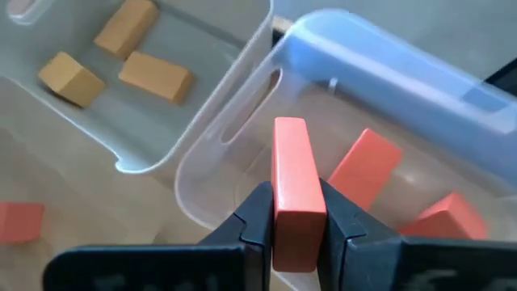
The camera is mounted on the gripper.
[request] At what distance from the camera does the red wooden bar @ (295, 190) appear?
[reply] 8.3 cm
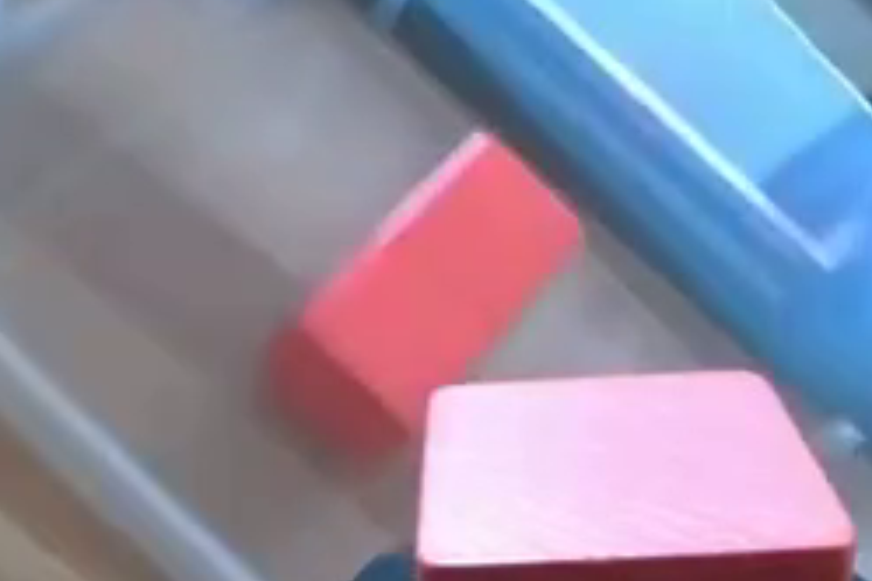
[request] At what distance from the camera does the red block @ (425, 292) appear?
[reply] 21.3 cm
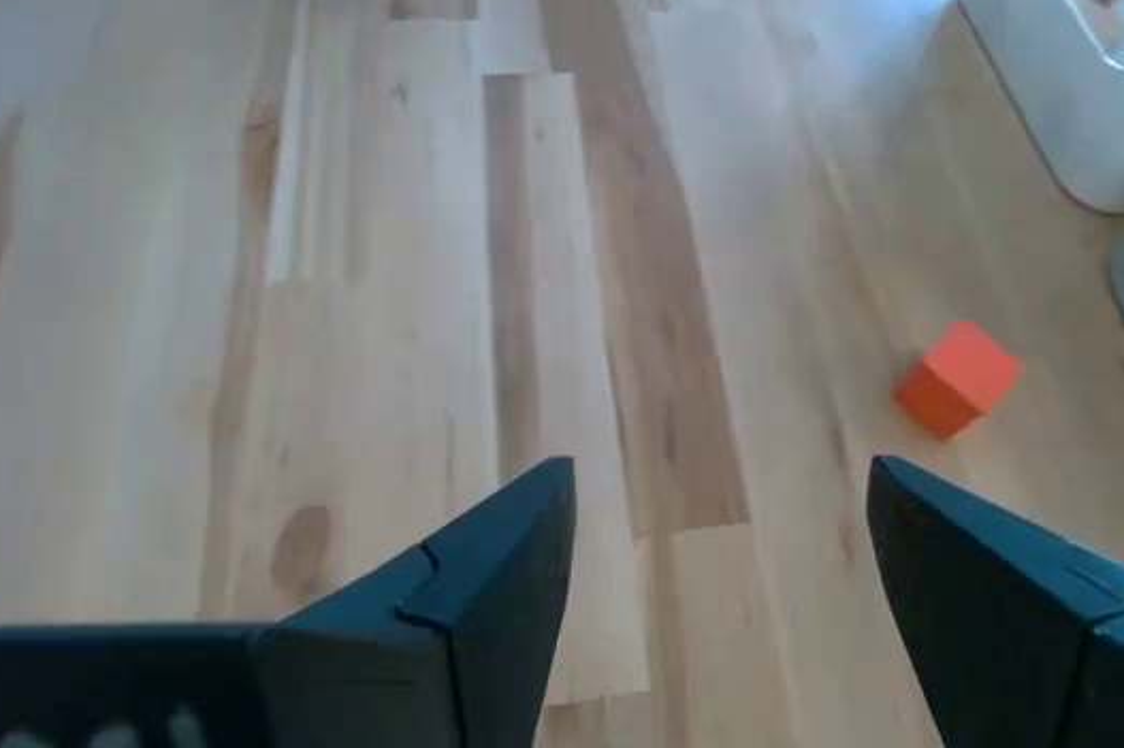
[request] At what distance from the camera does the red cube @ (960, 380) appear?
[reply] 25.3 cm
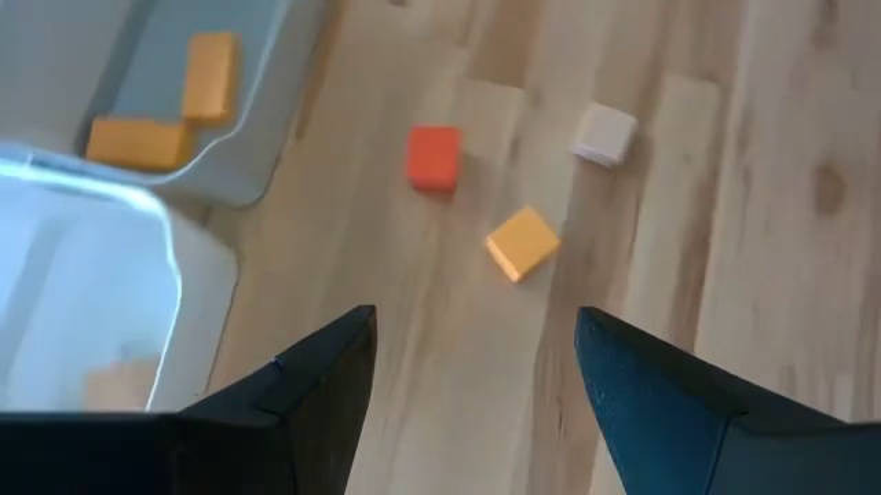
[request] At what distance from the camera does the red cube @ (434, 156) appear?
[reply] 26.0 cm
